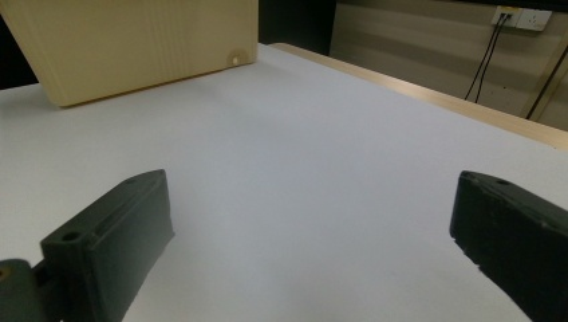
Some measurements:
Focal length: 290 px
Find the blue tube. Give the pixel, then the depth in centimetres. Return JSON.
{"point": null, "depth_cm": null}
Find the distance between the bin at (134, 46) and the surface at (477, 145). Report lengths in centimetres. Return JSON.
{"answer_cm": 45.2}
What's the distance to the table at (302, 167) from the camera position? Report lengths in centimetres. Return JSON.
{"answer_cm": 29.1}
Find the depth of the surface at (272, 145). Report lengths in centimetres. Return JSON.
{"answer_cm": 32.2}
